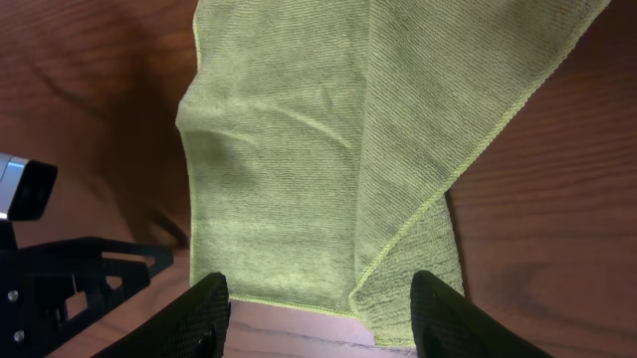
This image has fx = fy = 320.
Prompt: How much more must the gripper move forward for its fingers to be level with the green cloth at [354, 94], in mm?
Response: Around 154 mm to go.

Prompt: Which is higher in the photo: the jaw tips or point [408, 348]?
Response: In the photo, the jaw tips appear higher than point [408, 348].

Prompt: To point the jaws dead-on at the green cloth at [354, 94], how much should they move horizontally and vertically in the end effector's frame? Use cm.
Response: You'd move 2.6 cm right and 3.1 cm up.

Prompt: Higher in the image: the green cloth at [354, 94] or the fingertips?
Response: The green cloth at [354, 94] is higher in the image.

